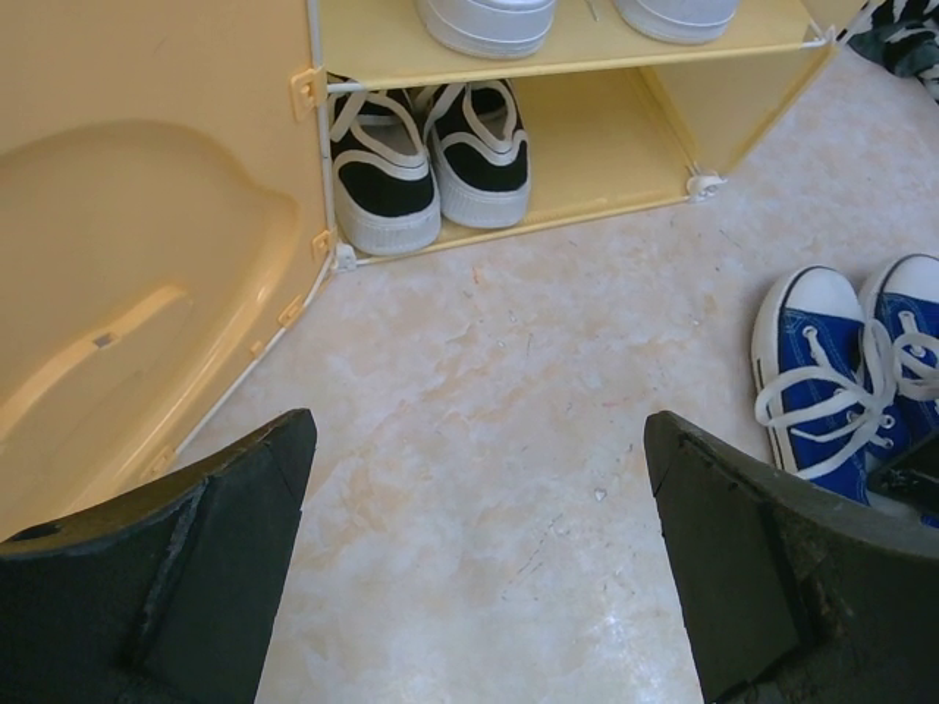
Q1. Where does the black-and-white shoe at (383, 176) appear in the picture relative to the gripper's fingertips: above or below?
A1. The black-and-white shoe at (383, 176) appears above the gripper's fingertips in the picture.

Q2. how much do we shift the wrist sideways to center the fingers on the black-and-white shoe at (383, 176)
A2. From here, 6.6 cm left.

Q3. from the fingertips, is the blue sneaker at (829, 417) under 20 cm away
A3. no

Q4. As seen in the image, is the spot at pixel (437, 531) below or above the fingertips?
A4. The spot at pixel (437, 531) appears below the fingertips in the image.

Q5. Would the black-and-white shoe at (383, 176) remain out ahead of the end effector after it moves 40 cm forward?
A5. no

